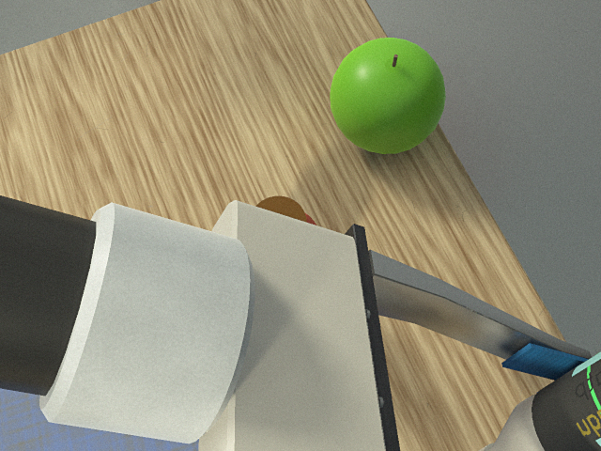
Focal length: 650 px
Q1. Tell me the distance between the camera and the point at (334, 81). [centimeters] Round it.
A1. 44

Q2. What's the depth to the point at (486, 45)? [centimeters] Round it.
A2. 132

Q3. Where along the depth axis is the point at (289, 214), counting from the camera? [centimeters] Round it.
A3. 34

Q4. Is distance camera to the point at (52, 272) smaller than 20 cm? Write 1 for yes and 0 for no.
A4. 1

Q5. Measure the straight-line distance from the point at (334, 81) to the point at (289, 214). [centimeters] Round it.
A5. 14

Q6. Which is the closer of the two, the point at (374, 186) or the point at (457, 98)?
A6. point at (374, 186)

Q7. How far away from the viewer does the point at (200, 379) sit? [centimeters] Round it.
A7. 17

